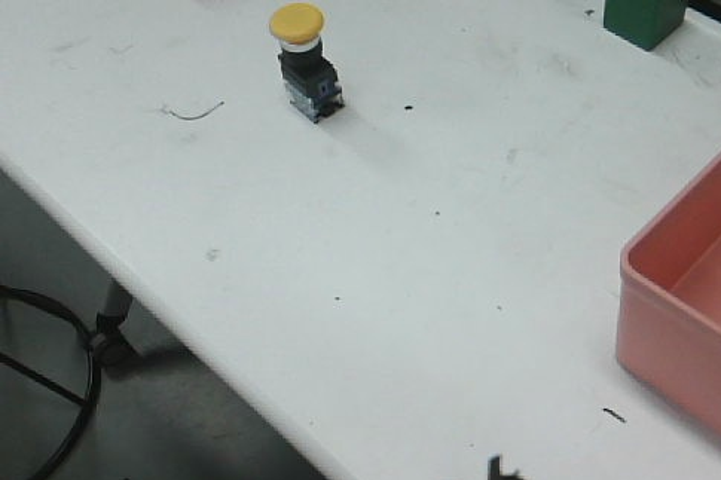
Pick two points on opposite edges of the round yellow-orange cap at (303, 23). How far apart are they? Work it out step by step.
Real size: about 3.6 cm
Edges: (269, 23), (323, 23)
Size in the image = 323 - 269 = 54 px
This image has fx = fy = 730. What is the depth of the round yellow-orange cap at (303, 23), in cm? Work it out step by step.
Depth = focal length * real size / size in the image = 730 * 3.6 / 54 = 48.7 cm
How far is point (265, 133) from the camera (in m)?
0.555
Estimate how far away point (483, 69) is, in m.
0.587
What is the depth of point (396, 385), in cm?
44.8
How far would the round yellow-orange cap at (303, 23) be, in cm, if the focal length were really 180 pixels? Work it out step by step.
Depth = focal length * real size / size in the image = 180 * 3.6 / 54 = 12.0 cm
